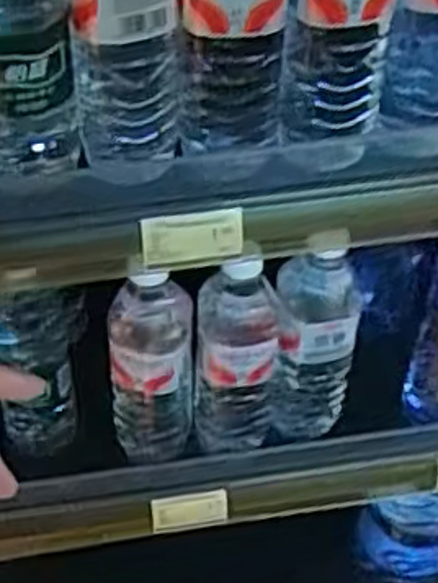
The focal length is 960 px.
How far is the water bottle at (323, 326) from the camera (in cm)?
79.7
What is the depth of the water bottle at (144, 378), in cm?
78.3
